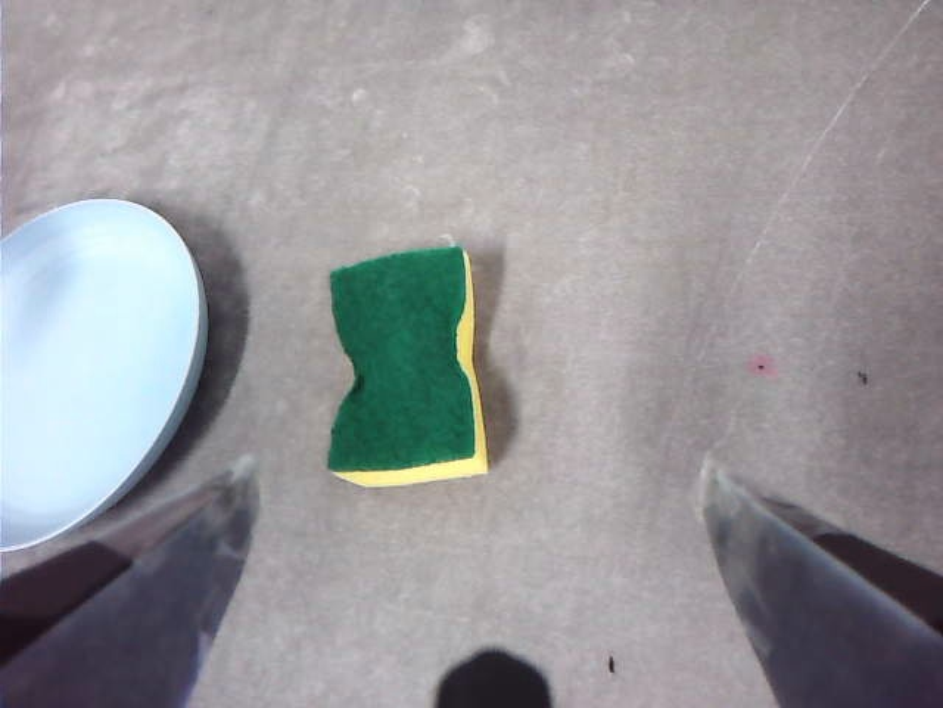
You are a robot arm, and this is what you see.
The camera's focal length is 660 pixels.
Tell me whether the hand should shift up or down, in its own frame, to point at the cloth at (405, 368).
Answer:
down
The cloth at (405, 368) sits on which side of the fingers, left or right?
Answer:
left
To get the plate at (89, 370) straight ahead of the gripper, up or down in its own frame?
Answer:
down
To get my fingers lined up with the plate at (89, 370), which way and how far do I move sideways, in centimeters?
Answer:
left: 22.0 centimeters
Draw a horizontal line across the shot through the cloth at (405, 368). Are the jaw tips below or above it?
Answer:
below
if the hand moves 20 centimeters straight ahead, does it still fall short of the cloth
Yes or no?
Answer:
no
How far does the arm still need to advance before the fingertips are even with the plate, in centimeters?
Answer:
23.0 centimeters
